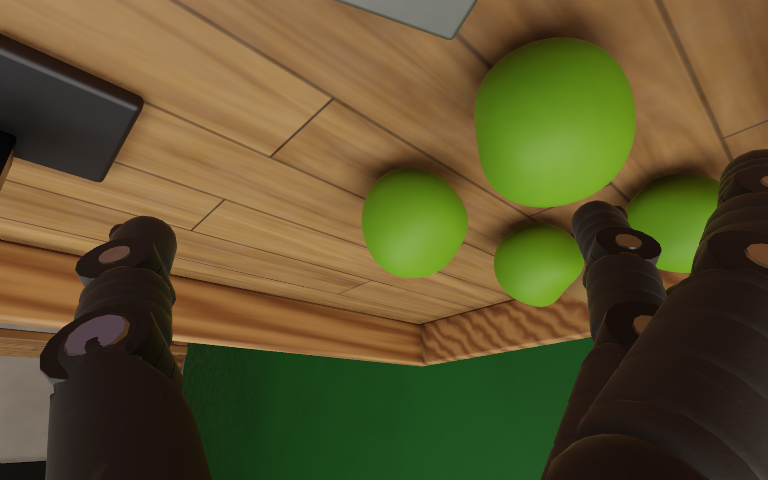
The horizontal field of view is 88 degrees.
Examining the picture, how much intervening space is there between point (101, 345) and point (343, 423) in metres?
1.921

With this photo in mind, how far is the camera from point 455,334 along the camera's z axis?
1103mm

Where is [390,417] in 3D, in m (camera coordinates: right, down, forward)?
(0.026, 0.719, 1.626)

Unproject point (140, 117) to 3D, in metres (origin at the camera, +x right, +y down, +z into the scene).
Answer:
(-0.239, -0.120, 0.394)

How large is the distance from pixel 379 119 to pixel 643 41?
23.7cm

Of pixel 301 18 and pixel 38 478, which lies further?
pixel 38 478

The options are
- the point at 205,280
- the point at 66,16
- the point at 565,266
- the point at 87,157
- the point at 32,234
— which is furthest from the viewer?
the point at 205,280

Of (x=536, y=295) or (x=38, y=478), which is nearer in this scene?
(x=536, y=295)

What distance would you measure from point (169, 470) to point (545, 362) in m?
1.327

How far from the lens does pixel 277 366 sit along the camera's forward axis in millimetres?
2366

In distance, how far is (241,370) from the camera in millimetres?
2687

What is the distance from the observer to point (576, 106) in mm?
277

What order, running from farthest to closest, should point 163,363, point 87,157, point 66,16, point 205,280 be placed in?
point 205,280 → point 87,157 → point 66,16 → point 163,363

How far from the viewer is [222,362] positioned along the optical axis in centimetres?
294.0

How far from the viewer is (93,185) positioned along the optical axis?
495 mm

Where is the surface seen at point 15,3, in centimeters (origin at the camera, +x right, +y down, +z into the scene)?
(-26.4, -16.9, 28.8)

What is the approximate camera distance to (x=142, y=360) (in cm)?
8.1

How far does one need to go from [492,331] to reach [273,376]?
1732mm

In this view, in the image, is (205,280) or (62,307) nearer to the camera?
(62,307)

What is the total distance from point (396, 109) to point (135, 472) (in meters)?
0.378

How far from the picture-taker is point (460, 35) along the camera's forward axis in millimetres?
325

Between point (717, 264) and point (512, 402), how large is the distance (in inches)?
53.54

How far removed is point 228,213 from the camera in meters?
0.570
